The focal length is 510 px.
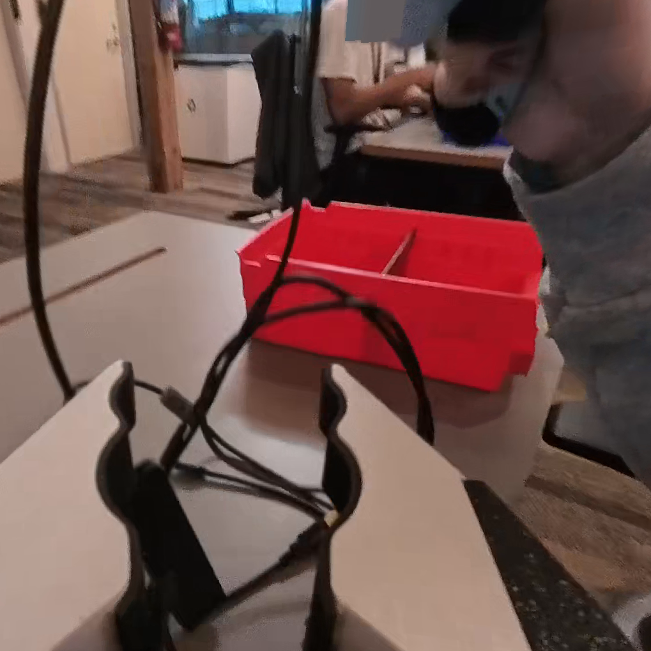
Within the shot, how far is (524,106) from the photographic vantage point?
268 mm

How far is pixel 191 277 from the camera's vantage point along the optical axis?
29.29 inches

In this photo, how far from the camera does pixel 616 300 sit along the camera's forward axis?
0.301 m

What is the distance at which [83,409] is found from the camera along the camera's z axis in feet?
0.330

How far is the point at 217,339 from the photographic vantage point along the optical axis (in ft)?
1.933

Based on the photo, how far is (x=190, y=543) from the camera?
265 mm

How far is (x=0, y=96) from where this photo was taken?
3955mm

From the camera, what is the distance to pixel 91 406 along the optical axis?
0.102 m

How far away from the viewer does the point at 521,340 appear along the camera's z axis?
19.54 inches

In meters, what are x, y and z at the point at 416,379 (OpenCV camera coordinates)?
(0.070, 0.053, 0.456)
